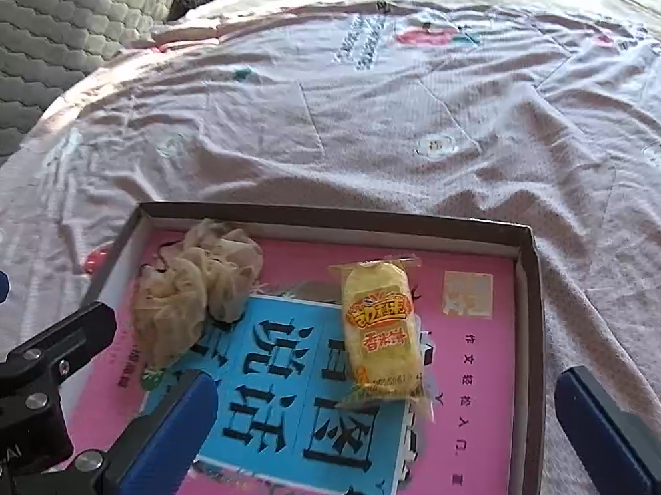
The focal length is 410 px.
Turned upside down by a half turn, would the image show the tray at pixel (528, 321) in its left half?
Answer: yes
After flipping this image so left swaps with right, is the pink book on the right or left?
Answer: left
